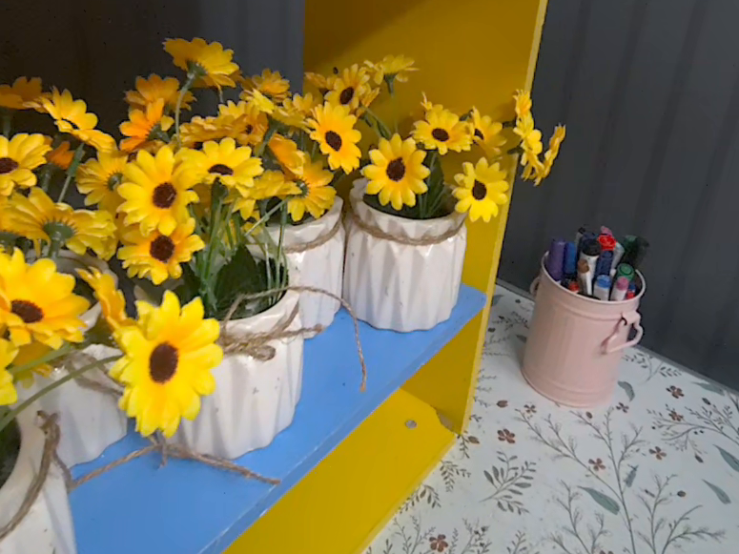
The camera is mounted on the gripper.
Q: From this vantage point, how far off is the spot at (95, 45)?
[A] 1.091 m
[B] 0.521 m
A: B
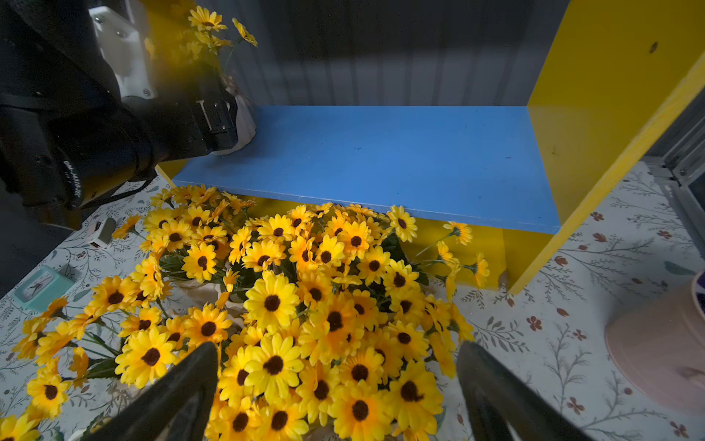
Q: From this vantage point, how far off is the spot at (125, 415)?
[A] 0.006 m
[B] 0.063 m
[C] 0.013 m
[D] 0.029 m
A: B
